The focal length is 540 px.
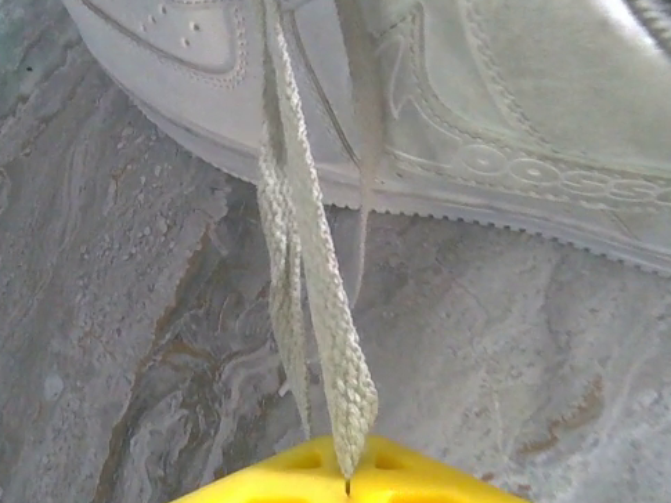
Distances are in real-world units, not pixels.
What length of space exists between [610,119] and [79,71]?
0.223 metres

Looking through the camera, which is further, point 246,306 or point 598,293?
point 246,306

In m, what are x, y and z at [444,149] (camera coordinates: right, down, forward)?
(0.025, -0.023, 0.125)

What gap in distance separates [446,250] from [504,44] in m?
0.092

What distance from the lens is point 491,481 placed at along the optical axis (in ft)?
0.539

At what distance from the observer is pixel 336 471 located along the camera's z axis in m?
0.076

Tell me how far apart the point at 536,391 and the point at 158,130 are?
6.75 inches

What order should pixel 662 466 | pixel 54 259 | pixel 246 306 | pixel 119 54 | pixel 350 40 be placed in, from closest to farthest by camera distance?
pixel 350 40
pixel 662 466
pixel 119 54
pixel 246 306
pixel 54 259

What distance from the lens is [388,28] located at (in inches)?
4.26

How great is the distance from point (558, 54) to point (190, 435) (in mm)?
175

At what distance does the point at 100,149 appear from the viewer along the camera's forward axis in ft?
0.754

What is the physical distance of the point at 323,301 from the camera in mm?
83

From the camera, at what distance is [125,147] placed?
0.226 m

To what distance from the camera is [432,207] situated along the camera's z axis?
0.165 m

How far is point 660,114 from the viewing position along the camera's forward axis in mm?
86

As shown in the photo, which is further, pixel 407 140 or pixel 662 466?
pixel 662 466

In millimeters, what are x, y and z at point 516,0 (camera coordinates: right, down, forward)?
(29, -40, 87)

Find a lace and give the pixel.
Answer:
(307,250)
